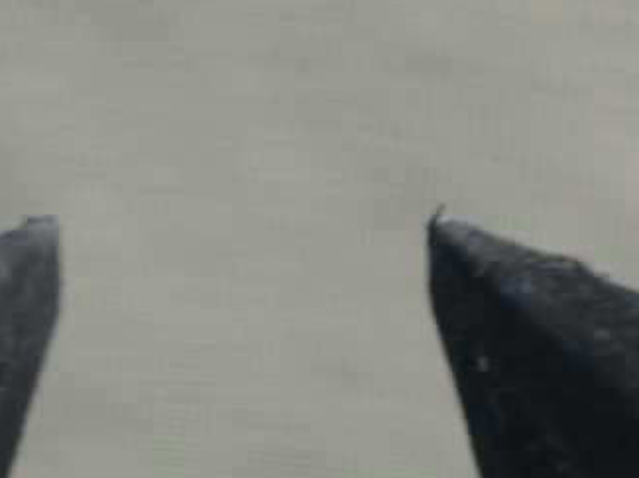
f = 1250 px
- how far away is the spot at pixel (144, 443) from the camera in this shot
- ~25.7 centimeters
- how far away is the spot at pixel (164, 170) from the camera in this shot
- ~26.4 centimeters
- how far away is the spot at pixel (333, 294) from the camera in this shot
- ~26.7 centimeters
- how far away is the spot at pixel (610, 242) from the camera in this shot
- ~27.7 centimeters
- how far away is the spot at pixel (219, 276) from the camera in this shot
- ~26.4 centimeters
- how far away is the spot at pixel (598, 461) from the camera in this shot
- ~9.8 centimeters
